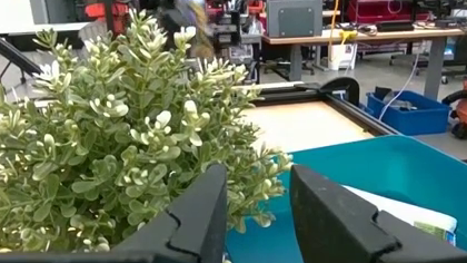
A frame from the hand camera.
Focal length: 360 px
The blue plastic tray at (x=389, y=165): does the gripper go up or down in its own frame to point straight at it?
down
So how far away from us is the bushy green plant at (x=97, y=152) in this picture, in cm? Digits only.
16.9
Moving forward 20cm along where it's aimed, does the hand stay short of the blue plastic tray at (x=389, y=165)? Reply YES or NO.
YES
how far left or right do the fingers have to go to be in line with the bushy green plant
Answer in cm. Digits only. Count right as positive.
-7.0
